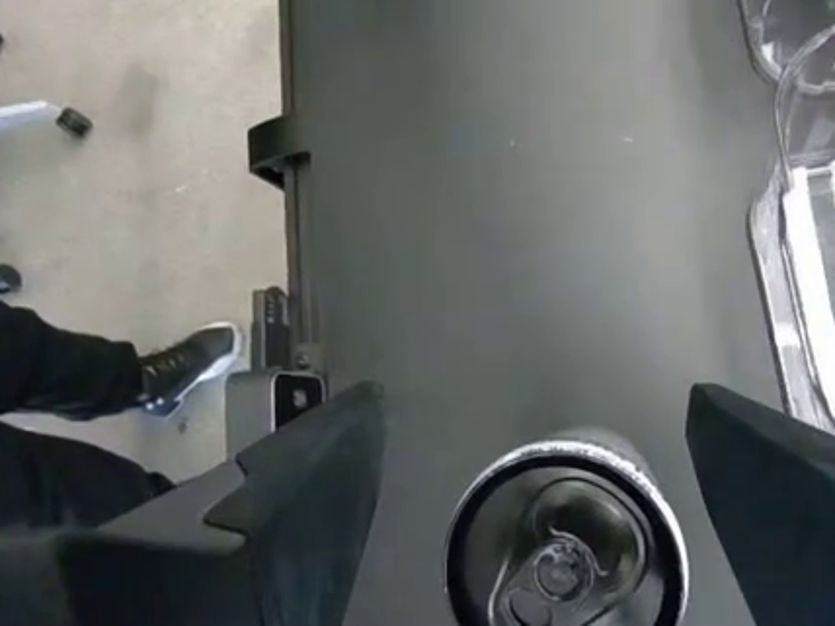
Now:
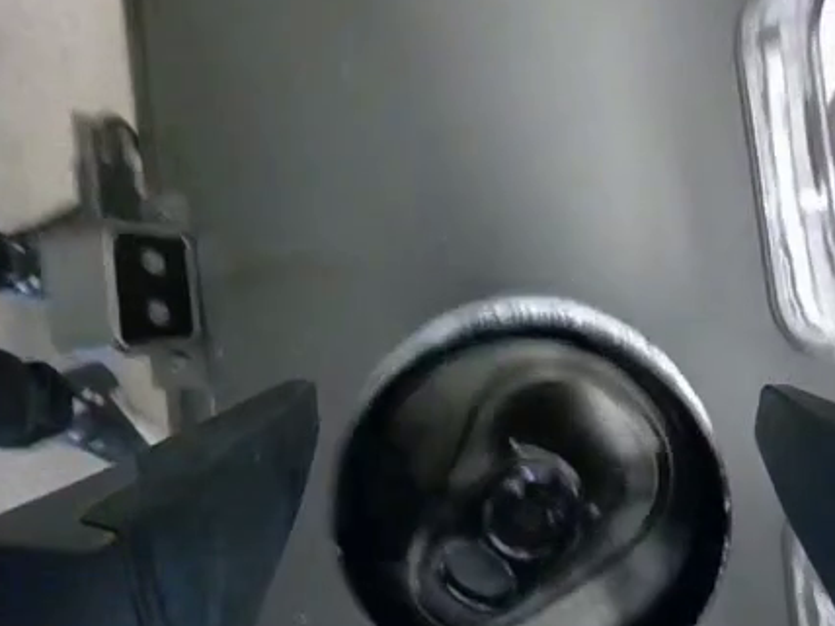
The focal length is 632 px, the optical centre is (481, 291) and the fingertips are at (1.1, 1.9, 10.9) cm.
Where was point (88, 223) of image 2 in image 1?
[258, 369]
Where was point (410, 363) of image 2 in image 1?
[489, 477]
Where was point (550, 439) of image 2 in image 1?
[574, 528]
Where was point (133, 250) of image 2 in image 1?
[287, 390]
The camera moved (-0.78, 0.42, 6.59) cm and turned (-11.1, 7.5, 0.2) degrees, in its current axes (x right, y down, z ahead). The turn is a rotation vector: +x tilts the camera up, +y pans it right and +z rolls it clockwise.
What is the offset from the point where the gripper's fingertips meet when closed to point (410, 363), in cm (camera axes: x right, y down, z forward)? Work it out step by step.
In image 1: (489, 477)
Lens distortion: small
Corrected for the turn = (489, 477) rotated by (11.1, -7.5, -0.2) degrees = (407, 350)
Shift in y = 350 - 363 = -13 px
Pixels from centre = 350 - 291 = 59 px
Depth = (focal length * move down - pixels from centre * move ahead) / shift = (632 * 0.42 - 59 * 6.59) / (-13) = (265.44 - 388.81) / (-13) = -123.37 / (-13) = 9.5 cm
Right of the camera = (x - centre x) * depth / focal length = (410 - 481) * 9.5 / 632 = -1.1 cm
Down from the camera = (y - centre y) * depth / focal length = (363 - 291) * 9.5 / 632 = 1.1 cm
From the fingertips = (right, down, depth) - fingertips = (-1.1, 1.1, 9.5) - (1.1, 1.9, 10.9) = (-2.2, -0.8, -1.4) cm
Would closing now pinch that exact spot? maybe
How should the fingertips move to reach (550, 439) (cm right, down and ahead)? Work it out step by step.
In image 1: (574, 528)
Lens distortion: small
Corrected for the turn = (574, 528) rotated by (11.1, -7.5, -0.2) degrees = (488, 394)
Shift in x = 488 - 550 = -62 px
Pixels from centre = 488 - 481 = 7 px
Depth = (focal length * move right - pixels from centre * move ahead) / shift = (632 * (-0.78) - 7 * 6.59) / (-62) = (-492.96 - 46.13) / (-62) = -539.09 / (-62) = 8.7 cm
Right of the camera = (x - centre x) * depth / focal length = (550 - 481) * 8.7 / 632 = 0.9 cm
Down from the camera = (y - centre y) * depth / focal length = (439 - 291) * 8.7 / 632 = 2.0 cm
From the fingertips = (right, down, depth) - fingertips = (0.9, 2.0, 8.7) - (1.1, 1.9, 10.9) = (-0.2, 0.1, -2.2) cm
Would closing now pinch that exact spot? yes
